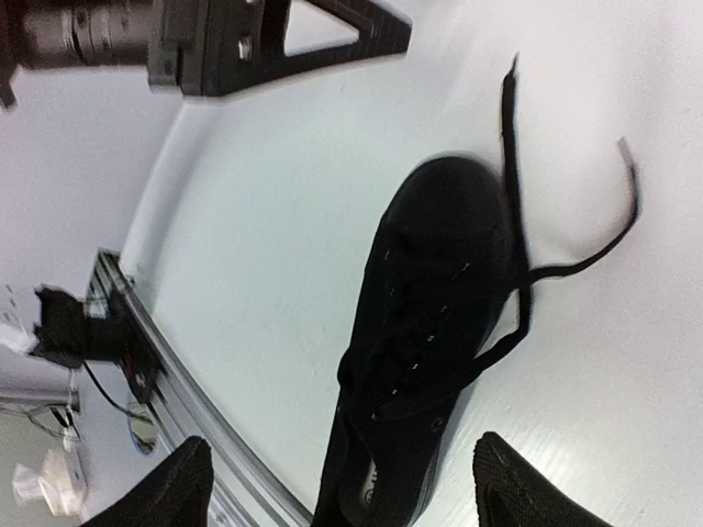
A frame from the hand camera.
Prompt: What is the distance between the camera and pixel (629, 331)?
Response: Roughly 162 mm.

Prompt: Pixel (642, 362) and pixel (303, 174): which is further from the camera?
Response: I'd go with pixel (303, 174).

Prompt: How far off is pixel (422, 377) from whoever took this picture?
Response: Close to 180 mm.

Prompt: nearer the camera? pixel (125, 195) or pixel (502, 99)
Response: It looks like pixel (502, 99) is nearer.

